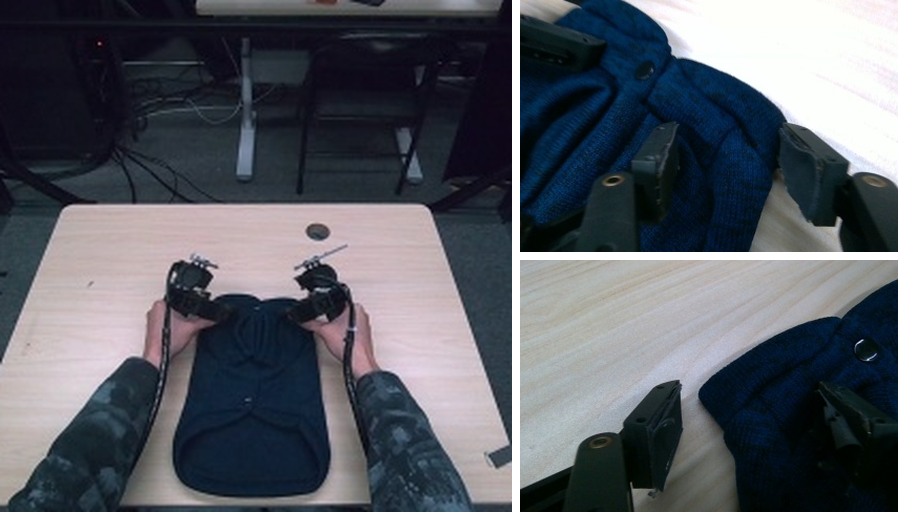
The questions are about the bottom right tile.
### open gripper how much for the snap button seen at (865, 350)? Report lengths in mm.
about 11 mm

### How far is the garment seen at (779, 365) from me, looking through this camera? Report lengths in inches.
about 3.8 in

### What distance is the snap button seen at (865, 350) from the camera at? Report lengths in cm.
about 10.3 cm

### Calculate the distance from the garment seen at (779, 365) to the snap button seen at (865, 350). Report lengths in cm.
about 4.2 cm

